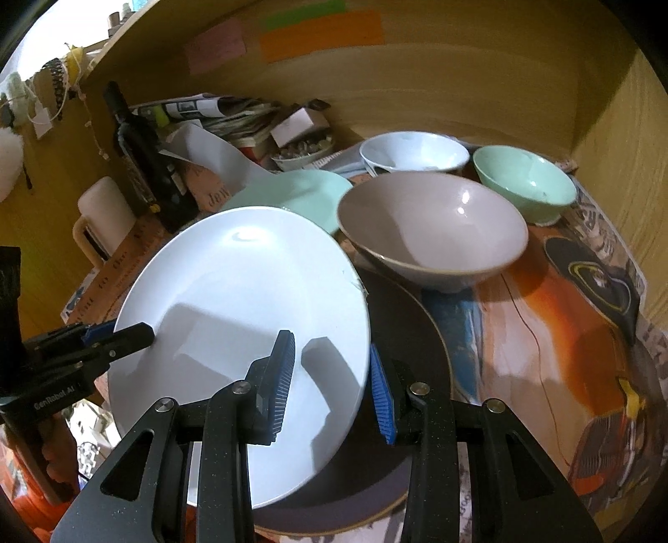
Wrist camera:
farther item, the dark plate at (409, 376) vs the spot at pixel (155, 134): The spot at pixel (155, 134)
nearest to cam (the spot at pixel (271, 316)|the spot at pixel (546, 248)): The spot at pixel (271, 316)
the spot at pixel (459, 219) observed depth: 22.5 cm
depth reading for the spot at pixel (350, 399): 9.0 cm
